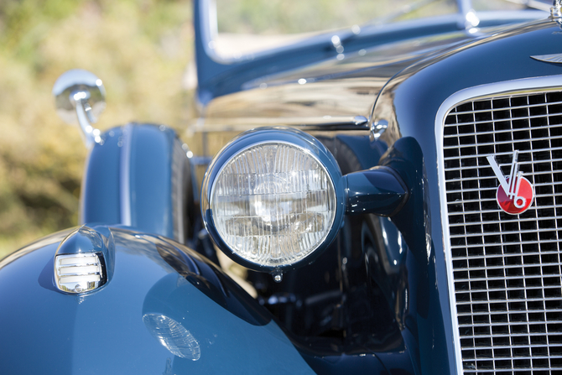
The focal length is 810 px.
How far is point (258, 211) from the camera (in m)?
1.283
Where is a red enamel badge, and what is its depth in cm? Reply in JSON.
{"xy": [512, 188], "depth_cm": 127.2}
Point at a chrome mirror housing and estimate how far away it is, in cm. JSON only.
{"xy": [80, 101], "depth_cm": 203.7}
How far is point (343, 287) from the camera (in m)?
1.655
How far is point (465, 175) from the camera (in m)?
1.299
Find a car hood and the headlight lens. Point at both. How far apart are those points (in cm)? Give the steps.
Car hood: at (331, 85), depth ~ 172.8 cm
Headlight lens: at (273, 204), depth ~ 128.1 cm
Offset in the image plane ~ 27.2 cm
Depth offset = 172.8 - 128.1 = 44.7 cm
Straight-line distance = sqrt(offset in the image plane**2 + depth offset**2) = sqrt(27.2**2 + 44.7**2) = 52.3 cm
